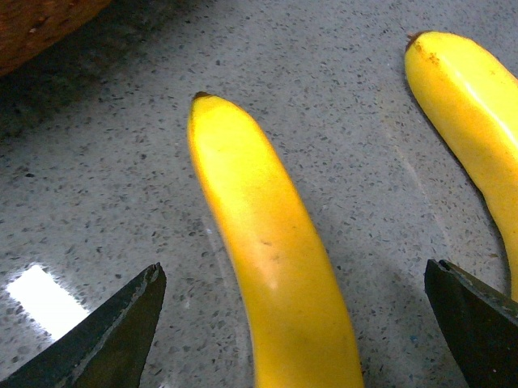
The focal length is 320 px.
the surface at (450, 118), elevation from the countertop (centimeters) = 1.5
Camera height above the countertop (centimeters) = 13.7
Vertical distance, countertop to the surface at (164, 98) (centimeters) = 0.0
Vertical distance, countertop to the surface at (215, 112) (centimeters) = 3.0
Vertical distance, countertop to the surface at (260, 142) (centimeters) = 3.2
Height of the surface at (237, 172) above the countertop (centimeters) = 3.4
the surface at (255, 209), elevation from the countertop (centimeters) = 3.4
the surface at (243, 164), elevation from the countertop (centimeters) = 3.4
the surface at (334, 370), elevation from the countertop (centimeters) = 3.2
